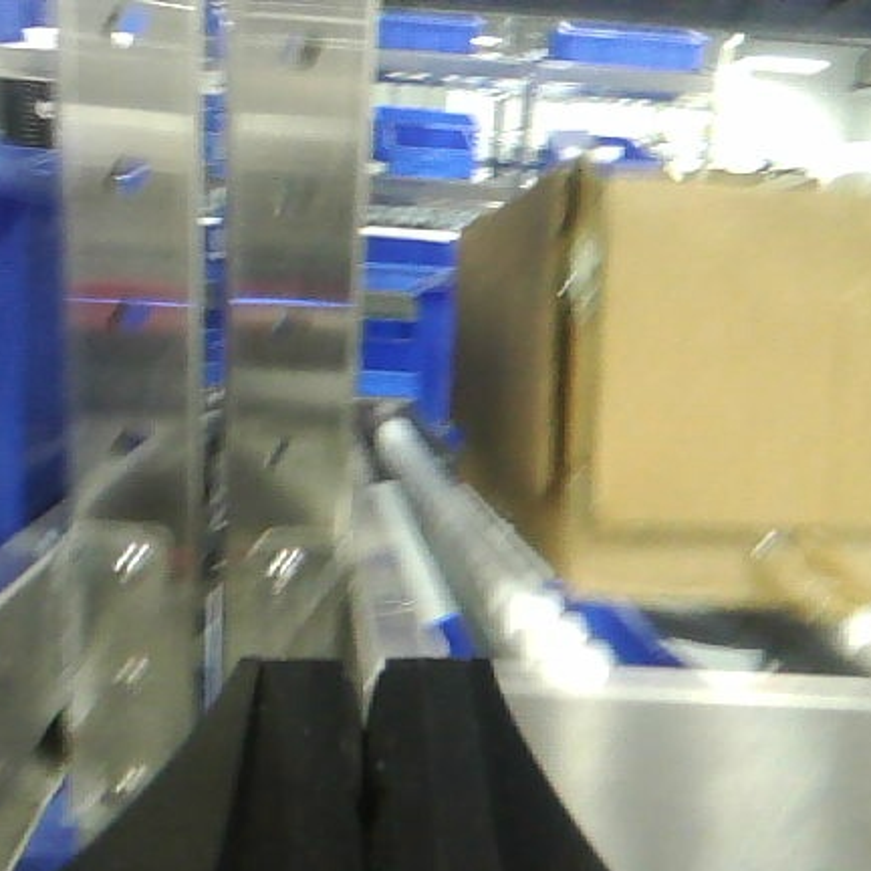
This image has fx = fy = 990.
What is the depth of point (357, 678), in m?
0.349
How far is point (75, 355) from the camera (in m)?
0.368
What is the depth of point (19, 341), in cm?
36.5
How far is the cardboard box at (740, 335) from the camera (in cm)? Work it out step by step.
Physical size ≈ 17.6 cm
Opposite edges: (729, 602), (746, 191)
Size in the image = sqrt((746 - 729)^2 + (602 - 191)^2) = 411 px
Depth = focal length * physical size / size in the image = 990 * 17.6 / 411 = 42.4 cm
